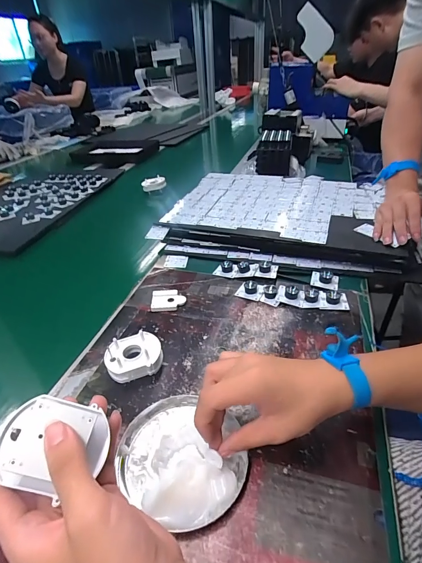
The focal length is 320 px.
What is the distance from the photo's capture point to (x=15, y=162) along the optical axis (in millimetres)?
1489

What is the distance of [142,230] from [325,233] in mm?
588

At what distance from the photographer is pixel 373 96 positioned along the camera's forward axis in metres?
1.31

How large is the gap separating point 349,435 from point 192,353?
20.9cm

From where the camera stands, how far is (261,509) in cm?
29.1

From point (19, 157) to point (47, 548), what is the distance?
1697 millimetres

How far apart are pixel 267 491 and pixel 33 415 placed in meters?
0.22

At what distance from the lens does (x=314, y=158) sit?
1228 mm

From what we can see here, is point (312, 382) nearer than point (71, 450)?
No

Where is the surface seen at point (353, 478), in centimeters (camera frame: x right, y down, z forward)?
(13.5, 18.7, 30.7)

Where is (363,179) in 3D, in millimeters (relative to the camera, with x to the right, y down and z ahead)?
(757, -505, 1606)

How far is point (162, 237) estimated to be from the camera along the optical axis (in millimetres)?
677

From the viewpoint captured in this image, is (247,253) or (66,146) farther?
(66,146)

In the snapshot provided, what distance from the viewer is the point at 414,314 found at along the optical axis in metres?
1.00

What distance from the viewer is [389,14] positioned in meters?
1.37

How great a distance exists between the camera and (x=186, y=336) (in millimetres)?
472

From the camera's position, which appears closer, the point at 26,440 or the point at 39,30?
the point at 26,440

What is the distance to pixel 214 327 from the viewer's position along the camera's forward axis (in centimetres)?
48.3

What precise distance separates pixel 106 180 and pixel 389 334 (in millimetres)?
1169

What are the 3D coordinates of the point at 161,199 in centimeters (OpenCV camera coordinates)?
(-15.2, -25.0, 98.6)

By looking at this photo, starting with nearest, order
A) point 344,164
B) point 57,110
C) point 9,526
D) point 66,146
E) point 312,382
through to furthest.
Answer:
point 9,526 < point 312,382 < point 344,164 < point 66,146 < point 57,110

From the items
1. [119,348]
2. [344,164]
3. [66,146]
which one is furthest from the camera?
[66,146]

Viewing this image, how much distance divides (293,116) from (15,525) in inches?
52.04
